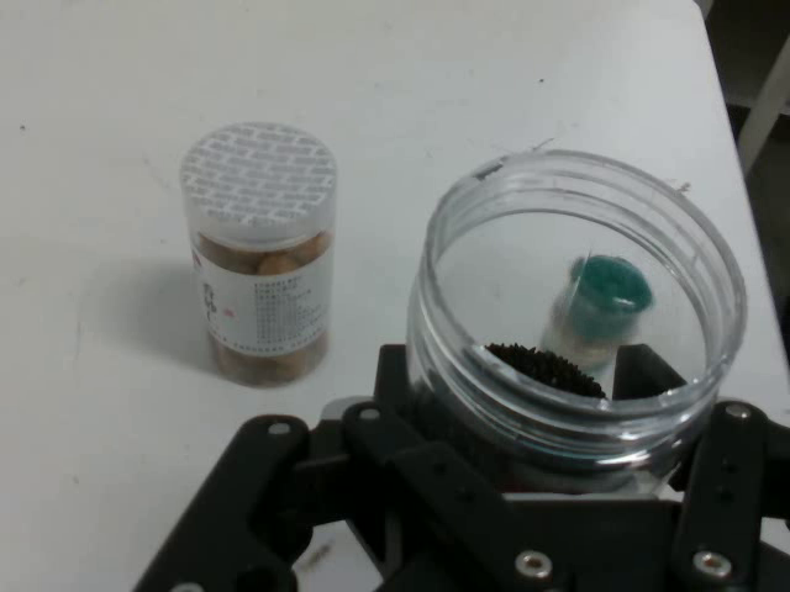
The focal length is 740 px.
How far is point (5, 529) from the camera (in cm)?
32.7
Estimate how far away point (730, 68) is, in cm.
119.3
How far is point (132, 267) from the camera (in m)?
0.424
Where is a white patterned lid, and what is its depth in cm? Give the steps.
Pixel: (259, 181)
Edges: (182, 185), (335, 185)
Span in pixels = 335 - 182 = 153 px
Real span ≈ 6.1 cm
Distance from the camera = focal length × real span / span in pixels = 740 × 6.1 / 153 = 29.5 cm
